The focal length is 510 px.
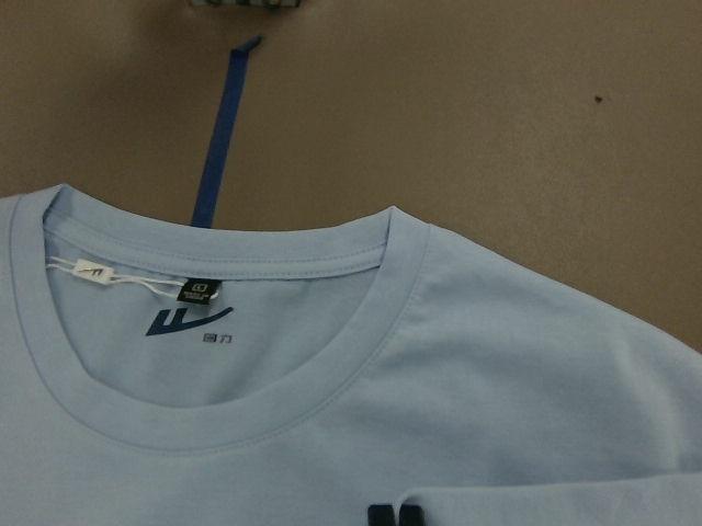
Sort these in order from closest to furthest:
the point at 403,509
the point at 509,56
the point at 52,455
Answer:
the point at 403,509 → the point at 52,455 → the point at 509,56

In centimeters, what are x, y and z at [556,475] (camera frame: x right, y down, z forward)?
(7.7, 8.1, 19.1)

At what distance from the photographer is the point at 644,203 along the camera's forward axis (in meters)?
0.230

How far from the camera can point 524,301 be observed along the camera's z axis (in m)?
0.216

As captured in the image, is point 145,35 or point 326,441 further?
point 145,35

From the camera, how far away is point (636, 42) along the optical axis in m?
0.264

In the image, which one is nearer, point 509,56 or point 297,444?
point 297,444

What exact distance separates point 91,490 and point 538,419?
0.177 meters

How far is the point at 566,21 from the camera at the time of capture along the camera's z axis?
0.272 metres

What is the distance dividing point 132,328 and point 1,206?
9.6cm

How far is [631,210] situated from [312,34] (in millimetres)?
187

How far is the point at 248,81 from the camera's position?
26.9 cm

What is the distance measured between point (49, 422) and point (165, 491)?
5.8 centimetres

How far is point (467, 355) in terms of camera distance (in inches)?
8.24

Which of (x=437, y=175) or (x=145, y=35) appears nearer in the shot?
(x=437, y=175)

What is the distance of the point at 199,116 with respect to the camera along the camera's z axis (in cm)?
26.3

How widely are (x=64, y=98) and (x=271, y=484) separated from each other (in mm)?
228

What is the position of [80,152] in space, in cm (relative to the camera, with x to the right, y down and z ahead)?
(-13.9, -5.6, 25.9)

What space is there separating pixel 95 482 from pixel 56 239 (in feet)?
0.373

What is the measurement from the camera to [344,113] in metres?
0.259

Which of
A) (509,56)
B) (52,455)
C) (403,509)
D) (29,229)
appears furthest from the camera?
(509,56)

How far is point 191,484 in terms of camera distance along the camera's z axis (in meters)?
0.197

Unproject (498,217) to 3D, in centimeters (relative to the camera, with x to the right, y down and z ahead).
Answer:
(6.7, -2.0, 23.2)
